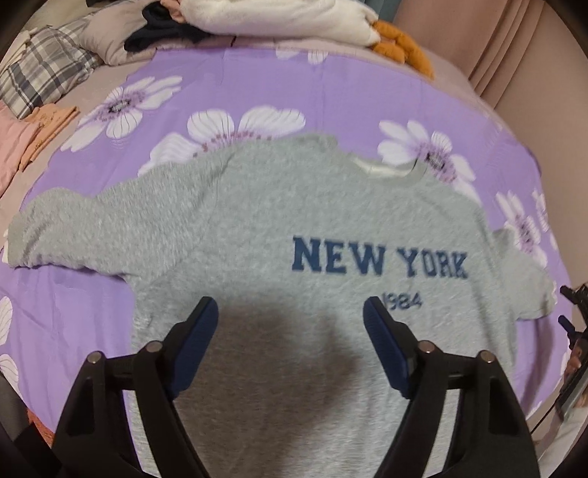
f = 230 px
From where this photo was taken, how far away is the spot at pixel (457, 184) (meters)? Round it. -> 0.33 m
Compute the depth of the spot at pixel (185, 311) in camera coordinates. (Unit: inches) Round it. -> 6 in
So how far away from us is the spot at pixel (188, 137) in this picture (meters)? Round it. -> 0.26 m
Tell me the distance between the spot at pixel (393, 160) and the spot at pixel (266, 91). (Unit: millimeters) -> 249 mm
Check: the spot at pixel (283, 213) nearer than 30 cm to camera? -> yes
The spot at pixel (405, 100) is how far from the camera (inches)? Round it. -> 17 in
